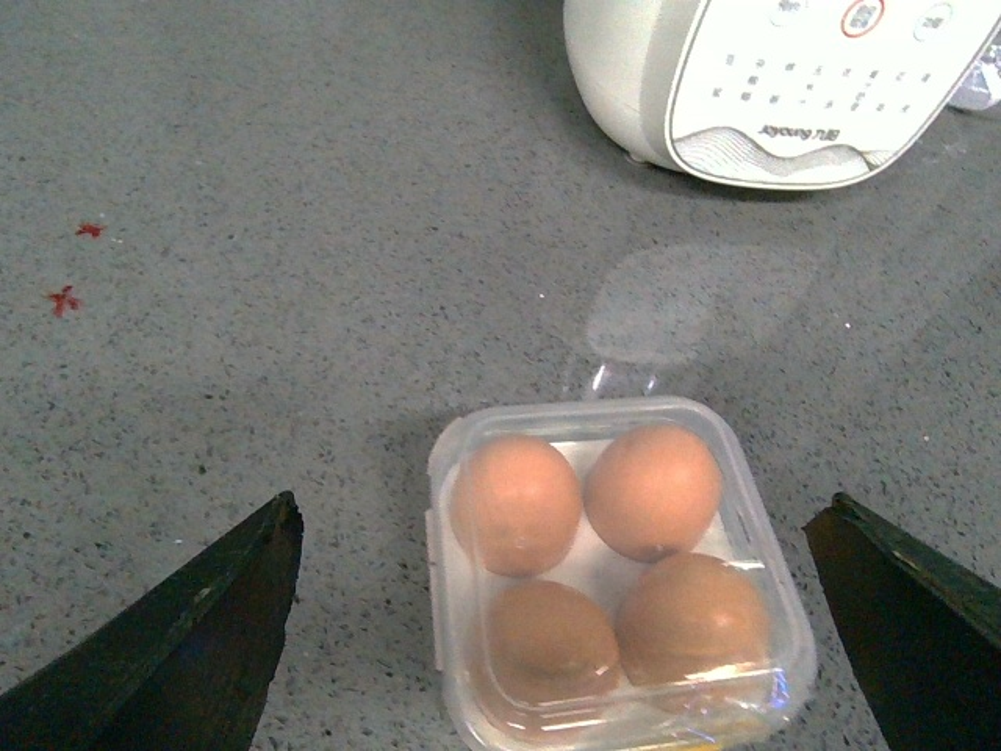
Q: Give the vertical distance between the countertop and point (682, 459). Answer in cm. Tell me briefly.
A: It's 5.9 centimetres up.
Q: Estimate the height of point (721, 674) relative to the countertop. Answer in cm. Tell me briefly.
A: Its height is 5.3 centimetres.
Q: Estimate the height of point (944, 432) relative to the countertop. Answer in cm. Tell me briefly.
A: It's 0.0 centimetres up.
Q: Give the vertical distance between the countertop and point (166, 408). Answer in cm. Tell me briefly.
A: It's 0.0 centimetres up.
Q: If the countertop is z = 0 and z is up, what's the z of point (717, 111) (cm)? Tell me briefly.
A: It's 6.3 centimetres up.
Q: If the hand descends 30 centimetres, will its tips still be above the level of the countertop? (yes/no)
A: no
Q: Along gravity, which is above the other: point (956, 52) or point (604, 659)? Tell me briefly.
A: It's point (956, 52).
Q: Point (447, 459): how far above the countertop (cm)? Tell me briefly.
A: Its height is 5.1 centimetres.
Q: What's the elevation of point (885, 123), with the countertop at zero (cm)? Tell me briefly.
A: It's 6.5 centimetres up.
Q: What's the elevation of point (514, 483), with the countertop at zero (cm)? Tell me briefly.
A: Its height is 5.9 centimetres.
